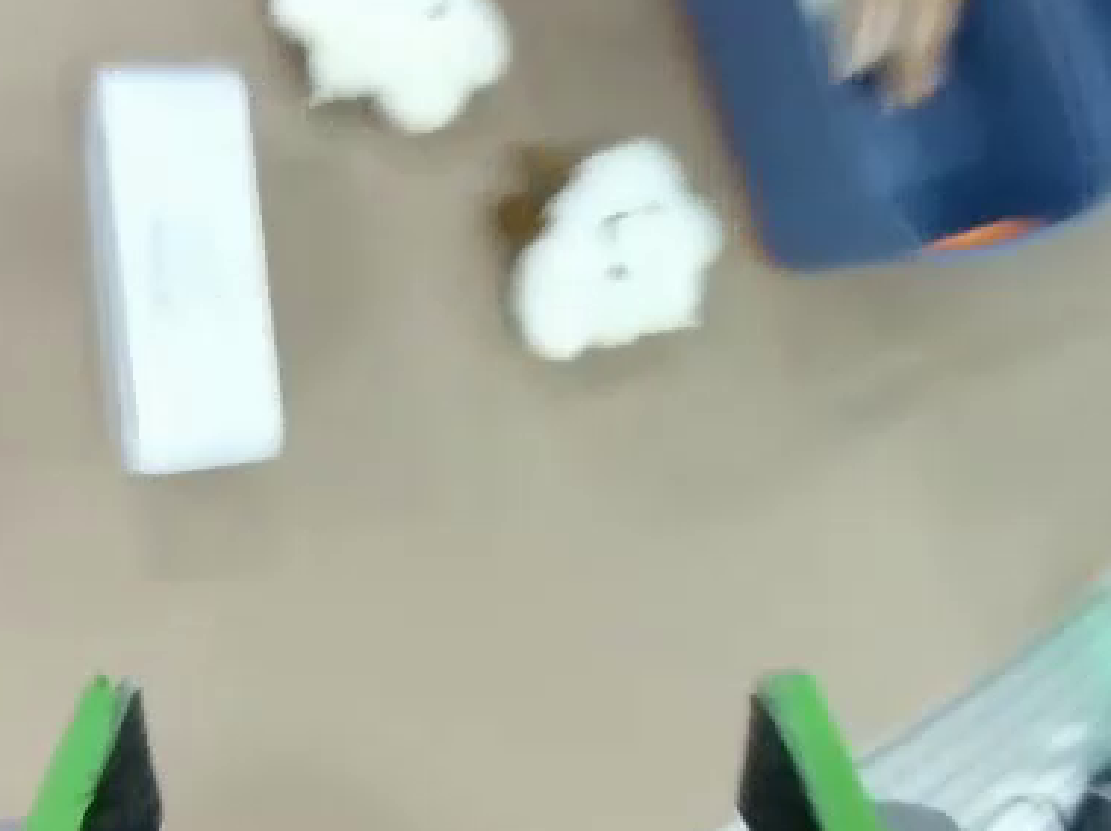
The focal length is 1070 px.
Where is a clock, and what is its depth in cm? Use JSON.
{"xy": [184, 266], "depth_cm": 33.4}
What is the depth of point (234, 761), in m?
0.405
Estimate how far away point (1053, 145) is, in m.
0.494
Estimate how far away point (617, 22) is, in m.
0.477
